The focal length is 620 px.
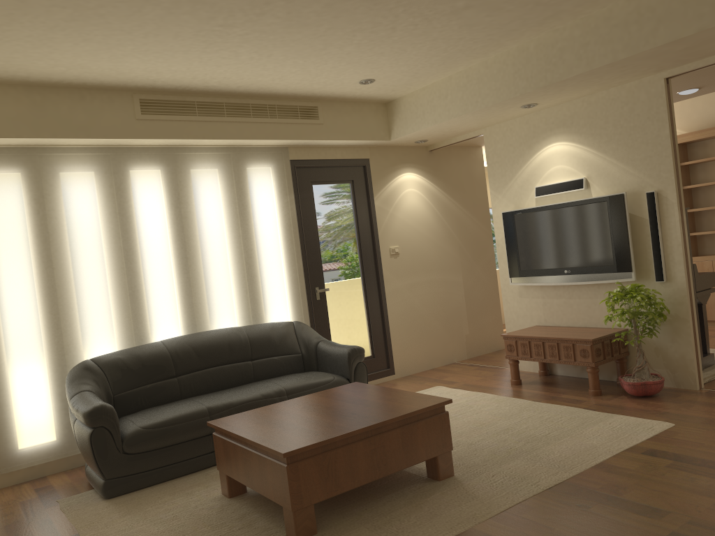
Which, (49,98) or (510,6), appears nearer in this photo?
(510,6)

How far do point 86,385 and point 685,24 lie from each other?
4.92m

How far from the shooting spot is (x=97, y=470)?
4151mm

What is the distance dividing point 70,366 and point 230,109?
267cm

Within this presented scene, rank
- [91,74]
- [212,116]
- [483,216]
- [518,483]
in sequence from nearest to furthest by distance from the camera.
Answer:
[518,483] → [91,74] → [212,116] → [483,216]

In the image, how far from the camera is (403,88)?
608 centimetres

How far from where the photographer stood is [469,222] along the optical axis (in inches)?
303

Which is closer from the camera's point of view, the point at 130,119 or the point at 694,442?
the point at 694,442

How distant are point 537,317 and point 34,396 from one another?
4.61m

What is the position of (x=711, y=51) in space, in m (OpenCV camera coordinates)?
(2.59, -1.59, 4.54)

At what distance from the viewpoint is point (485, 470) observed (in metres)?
3.86

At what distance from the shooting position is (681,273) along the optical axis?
5054 mm

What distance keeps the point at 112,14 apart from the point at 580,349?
4326 mm

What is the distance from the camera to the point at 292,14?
12.9 ft

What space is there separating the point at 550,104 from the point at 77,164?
4194mm

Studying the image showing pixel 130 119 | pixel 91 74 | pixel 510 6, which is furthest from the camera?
pixel 130 119

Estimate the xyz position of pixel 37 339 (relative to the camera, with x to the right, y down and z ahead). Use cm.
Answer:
(-252, 56, 487)

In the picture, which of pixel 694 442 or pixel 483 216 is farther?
pixel 483 216

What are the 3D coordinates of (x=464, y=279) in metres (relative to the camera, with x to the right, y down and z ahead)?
(1.31, 0.14, 7.59)

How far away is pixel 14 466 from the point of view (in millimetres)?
4734

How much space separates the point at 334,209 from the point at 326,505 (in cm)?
360

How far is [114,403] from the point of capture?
4.76 m

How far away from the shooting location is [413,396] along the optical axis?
401cm
